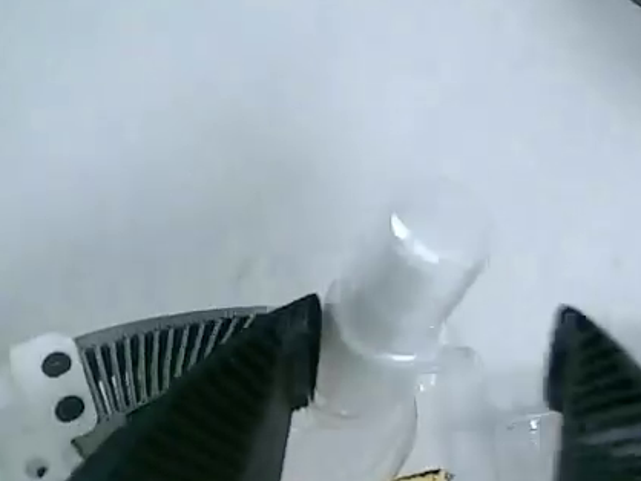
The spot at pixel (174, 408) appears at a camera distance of 9.8 cm.
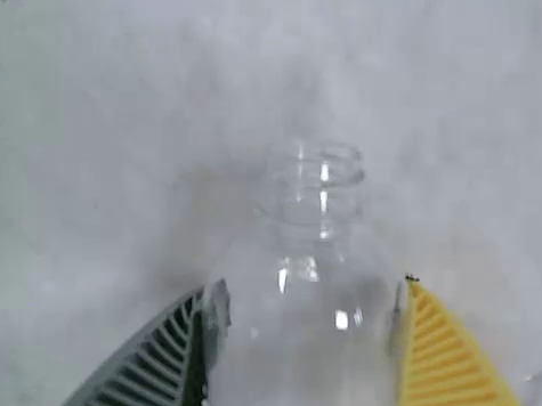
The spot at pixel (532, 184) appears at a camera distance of 12.1 cm.
